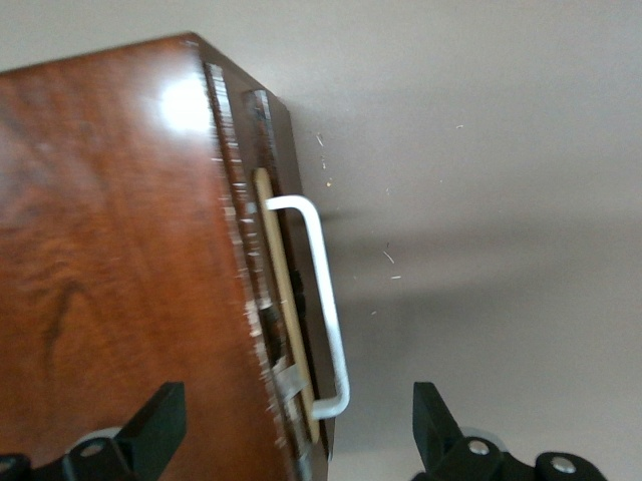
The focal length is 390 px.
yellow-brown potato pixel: can't see any yellow-brown potato
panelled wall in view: no
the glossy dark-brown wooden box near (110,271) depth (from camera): 0.217 metres
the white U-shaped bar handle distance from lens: 0.268 metres
